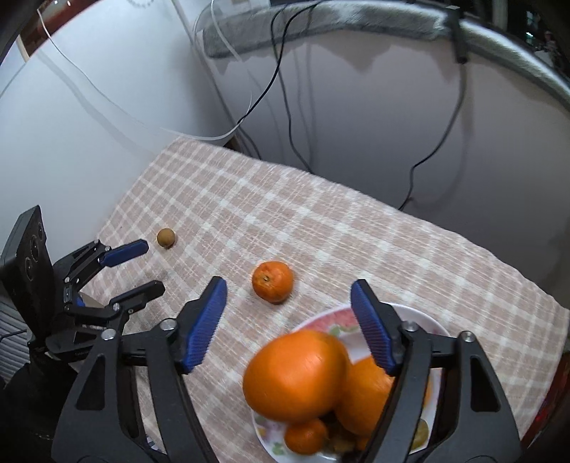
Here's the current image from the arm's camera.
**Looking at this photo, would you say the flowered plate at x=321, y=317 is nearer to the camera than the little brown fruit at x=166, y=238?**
yes

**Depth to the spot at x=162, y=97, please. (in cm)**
34.9 centimeters, roughly.

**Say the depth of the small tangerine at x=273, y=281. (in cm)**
The depth is 18.5 centimeters.

